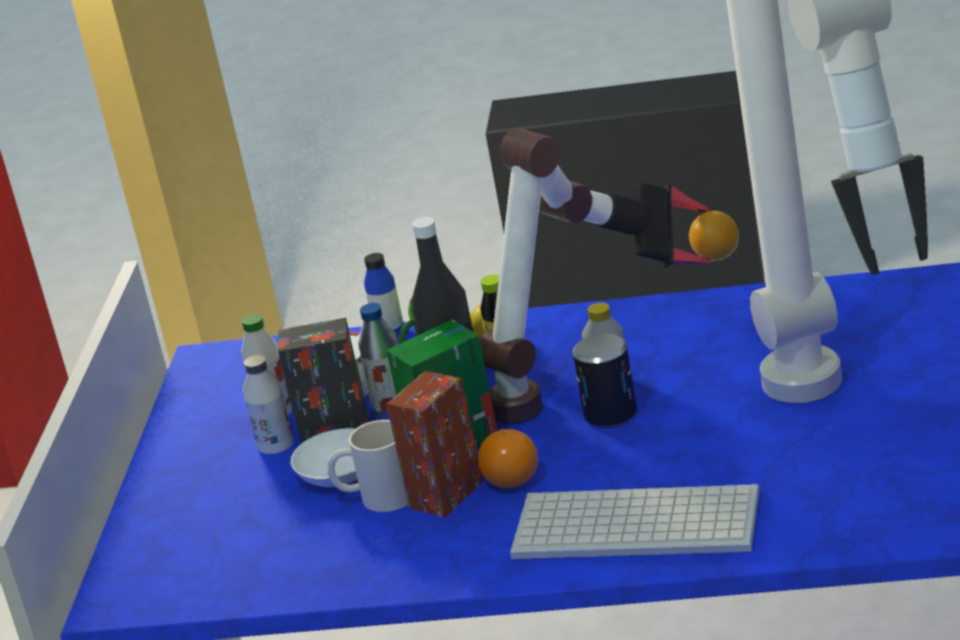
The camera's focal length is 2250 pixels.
- If I'm looking through this camera, how far away is the bottle at (x=376, y=358)? Roughly is fine.
- About 10 ft
- Report the depth value at the box at (x=434, y=443). Roughly is fine.
- About 9 ft
- Which of the mug at (x=373, y=467) and the spot at (x=214, y=358) is at the front, depth-wise?
- The mug at (x=373, y=467)
